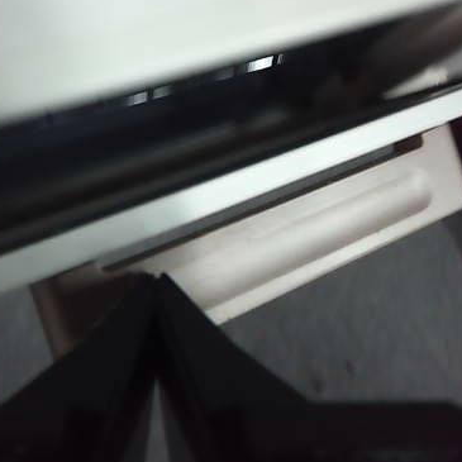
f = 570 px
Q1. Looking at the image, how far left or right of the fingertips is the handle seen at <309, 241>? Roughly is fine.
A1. right by 44 millimeters

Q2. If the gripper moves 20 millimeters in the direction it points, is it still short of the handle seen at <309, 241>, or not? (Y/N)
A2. Y

